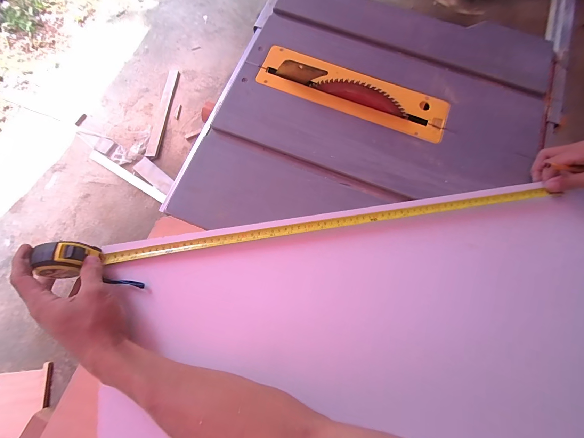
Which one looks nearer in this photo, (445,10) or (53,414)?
(53,414)

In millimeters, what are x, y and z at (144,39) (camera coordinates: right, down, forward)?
(-1041, -1269, 1751)

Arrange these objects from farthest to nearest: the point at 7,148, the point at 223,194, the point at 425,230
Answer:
the point at 7,148 → the point at 223,194 → the point at 425,230

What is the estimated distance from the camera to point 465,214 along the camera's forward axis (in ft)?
1.240

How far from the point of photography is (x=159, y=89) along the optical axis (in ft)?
5.214

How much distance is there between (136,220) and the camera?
129.6 cm

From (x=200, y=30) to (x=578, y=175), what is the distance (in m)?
2.173

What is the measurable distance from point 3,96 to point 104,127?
3.347 ft

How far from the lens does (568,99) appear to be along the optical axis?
1413 mm

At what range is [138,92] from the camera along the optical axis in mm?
1581

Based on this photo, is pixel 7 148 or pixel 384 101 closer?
pixel 384 101

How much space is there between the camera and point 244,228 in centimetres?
37.2

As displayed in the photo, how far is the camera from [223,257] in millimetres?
371

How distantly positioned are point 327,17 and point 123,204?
1290mm

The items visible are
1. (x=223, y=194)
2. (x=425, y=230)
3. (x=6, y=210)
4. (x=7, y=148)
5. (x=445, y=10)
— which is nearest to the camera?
(x=425, y=230)

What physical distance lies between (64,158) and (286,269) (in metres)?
1.718

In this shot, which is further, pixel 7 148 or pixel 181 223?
pixel 7 148

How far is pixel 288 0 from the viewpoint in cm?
51.9

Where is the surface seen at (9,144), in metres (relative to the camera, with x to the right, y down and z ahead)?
(-1.799, -0.476, 1.583)

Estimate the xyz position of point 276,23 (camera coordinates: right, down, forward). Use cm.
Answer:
(-3.1, -39.7, 50.4)

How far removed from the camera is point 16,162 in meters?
1.510

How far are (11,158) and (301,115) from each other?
2.071 m
